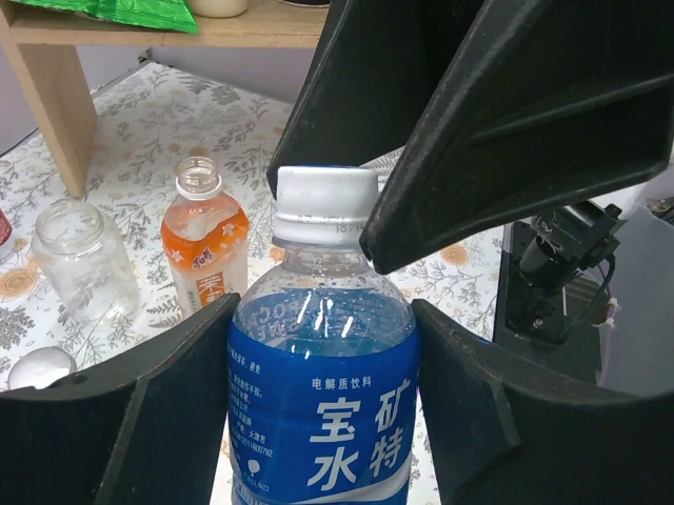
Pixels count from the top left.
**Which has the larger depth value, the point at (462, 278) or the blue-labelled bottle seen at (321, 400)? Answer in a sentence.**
It would be the point at (462, 278).

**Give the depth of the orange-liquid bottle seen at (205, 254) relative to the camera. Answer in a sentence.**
It's 31 cm away.

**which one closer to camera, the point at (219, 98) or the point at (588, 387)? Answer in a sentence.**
The point at (588, 387) is nearer the lens.

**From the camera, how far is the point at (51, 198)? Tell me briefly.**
Roughly 54 cm from the viewpoint.

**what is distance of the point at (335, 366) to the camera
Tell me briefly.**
Estimated at 10 cm.

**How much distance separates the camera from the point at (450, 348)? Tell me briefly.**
Roughly 10 cm from the viewpoint.

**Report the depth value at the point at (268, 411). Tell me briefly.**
Maybe 11 cm.

